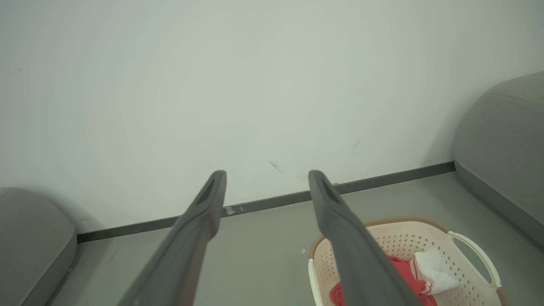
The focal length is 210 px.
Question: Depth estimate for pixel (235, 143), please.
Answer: 622 mm.

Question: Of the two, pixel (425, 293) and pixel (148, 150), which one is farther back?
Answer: Pixel (148, 150).

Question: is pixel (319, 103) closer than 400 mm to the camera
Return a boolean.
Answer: False

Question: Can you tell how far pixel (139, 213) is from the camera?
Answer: 749 mm.

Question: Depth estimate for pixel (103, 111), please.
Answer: 549 mm.

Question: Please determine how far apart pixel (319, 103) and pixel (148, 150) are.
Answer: 521 mm.

